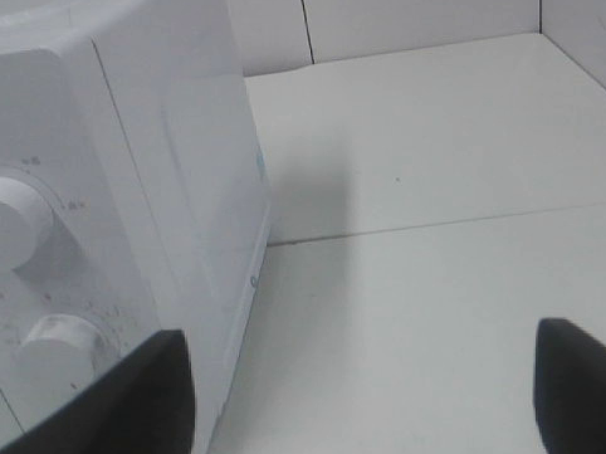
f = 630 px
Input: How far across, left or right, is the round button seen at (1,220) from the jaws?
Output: left by 142 mm
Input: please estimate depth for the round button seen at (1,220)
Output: 261 mm
